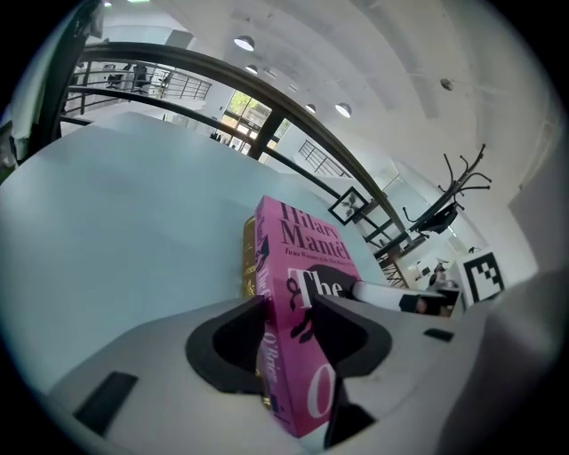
Question: distance from camera to the surface at (286, 131), in centimeters?
Answer: 536.6cm

Question: What's the length of the vector from the surface at (396, 204) to the surface at (198, 180), in centimeters?
Answer: 476.1cm

Question: Tell me the distance from the viewpoint to the surface at (236, 279). Answer in centimeters.
Answer: 16.8cm

Question: depth of the surface at (392, 215)
Answer in centimeters.
Answer: 102.6cm

Question: How much farther than the surface at (187, 219) is the surface at (396, 204) from the camera, in centimeters?
Answer: 317.4cm

Question: Let me know the depth of the surface at (198, 180). Answer in centimeters.
Answer: 23.9cm

Question: What is the direct line distance between the surface at (236, 279) and the surface at (187, 219), in centimeters?
Answer: 11.6cm

Question: How far back from the lens is the surface at (390, 195), in centimeters?
Answer: 354.8cm

